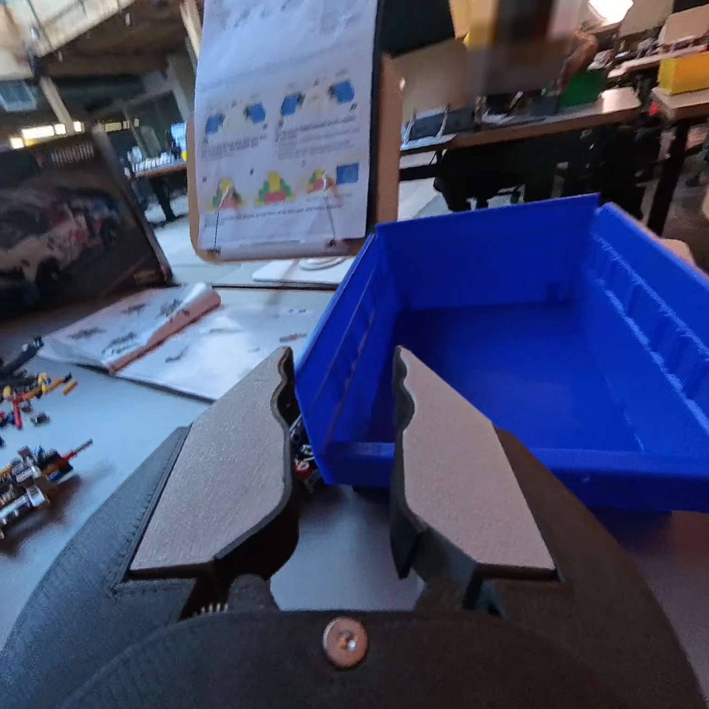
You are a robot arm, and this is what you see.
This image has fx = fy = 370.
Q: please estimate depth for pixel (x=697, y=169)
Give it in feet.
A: 8.3
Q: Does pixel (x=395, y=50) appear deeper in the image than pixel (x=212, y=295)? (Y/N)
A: Y.
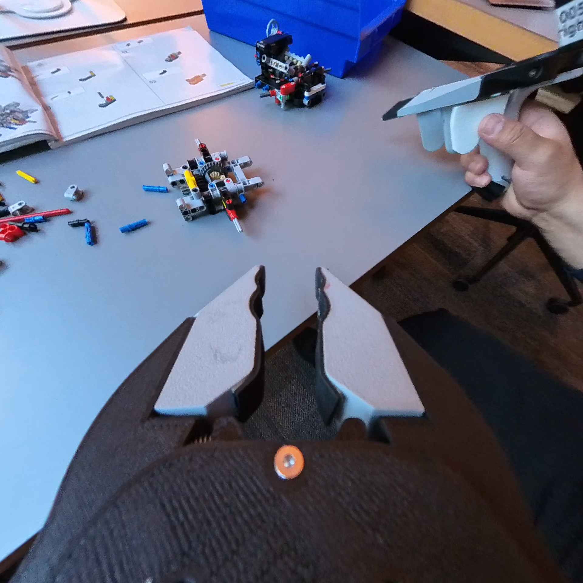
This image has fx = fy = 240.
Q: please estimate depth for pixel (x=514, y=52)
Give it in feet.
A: 1.2
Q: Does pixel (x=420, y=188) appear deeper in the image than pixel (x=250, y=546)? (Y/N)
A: Y.
